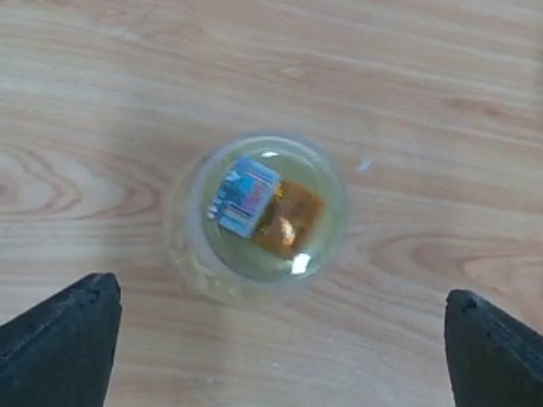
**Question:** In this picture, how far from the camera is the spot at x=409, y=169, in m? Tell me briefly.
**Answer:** From where the picture was taken, the spot at x=409, y=169 is about 0.277 m away.

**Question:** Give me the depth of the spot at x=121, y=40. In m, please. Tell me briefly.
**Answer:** The camera is separated from the spot at x=121, y=40 by 0.262 m.

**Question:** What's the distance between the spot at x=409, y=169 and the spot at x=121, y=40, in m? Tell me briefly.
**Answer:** The 3D distance between the spot at x=409, y=169 and the spot at x=121, y=40 comes to 0.126 m.

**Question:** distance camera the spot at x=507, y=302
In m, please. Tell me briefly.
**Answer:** The spot at x=507, y=302 has a depth from the camera of 0.276 m.

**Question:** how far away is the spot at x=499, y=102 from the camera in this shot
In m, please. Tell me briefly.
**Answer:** The range from the camera to the spot at x=499, y=102 is 0.288 m.

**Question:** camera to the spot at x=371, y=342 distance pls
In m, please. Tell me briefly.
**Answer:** The depth of the spot at x=371, y=342 is 0.264 m.

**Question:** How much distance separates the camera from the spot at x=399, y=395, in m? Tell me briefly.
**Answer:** The camera is separated from the spot at x=399, y=395 by 0.263 m.

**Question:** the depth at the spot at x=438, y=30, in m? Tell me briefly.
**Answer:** The z-distance from the camera to the spot at x=438, y=30 is 0.288 m.

